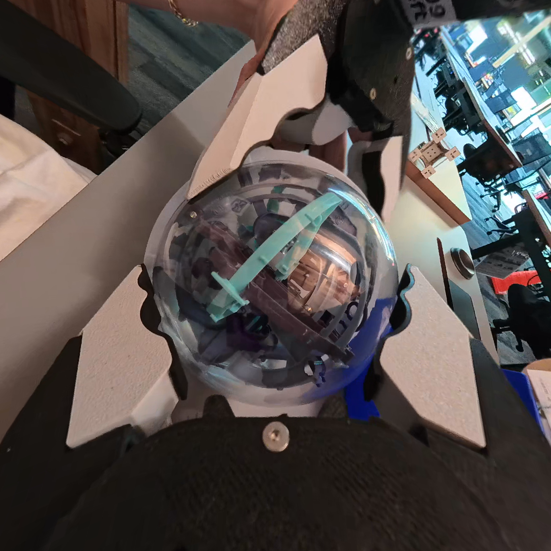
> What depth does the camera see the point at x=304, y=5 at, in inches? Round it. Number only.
4
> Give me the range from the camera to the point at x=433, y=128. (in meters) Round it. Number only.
0.90
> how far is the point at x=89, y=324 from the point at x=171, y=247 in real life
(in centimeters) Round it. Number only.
5
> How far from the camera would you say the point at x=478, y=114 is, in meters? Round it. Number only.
2.47
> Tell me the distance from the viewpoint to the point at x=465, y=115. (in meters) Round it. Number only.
2.63
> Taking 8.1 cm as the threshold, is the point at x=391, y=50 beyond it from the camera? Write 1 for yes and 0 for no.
1
